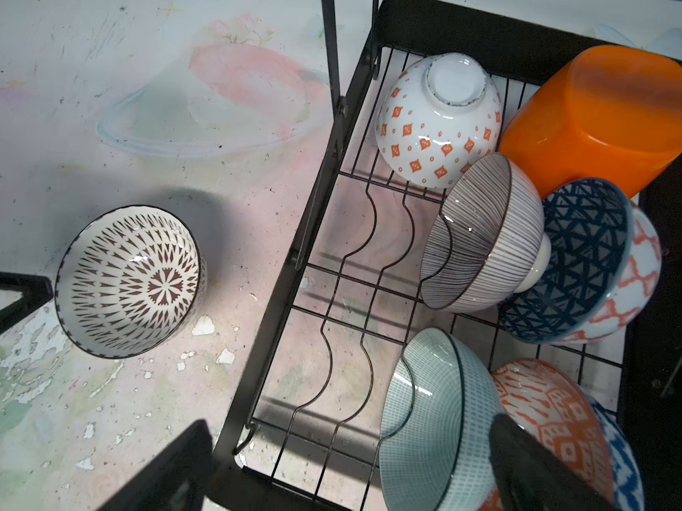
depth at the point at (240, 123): 0.330 metres
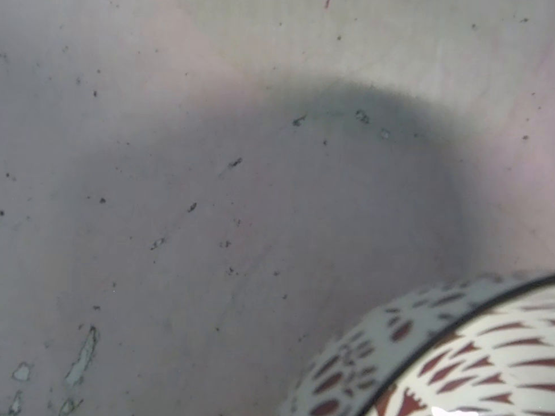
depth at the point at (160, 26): 0.104 metres
